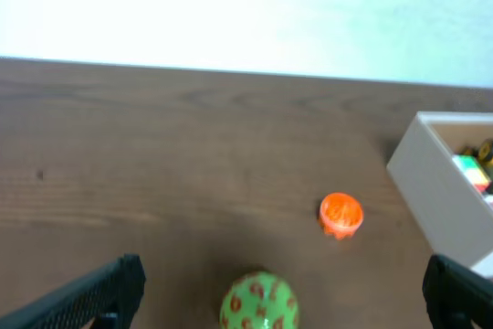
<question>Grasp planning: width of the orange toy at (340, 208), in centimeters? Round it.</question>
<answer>approx. 5 centimeters</answer>
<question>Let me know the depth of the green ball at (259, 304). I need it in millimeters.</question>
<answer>approx. 226 millimeters</answer>
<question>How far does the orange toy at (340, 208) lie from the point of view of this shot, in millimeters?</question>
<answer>approx. 358 millimeters</answer>
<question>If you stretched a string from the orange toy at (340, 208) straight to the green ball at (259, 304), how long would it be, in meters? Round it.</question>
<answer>approx. 0.17 meters</answer>
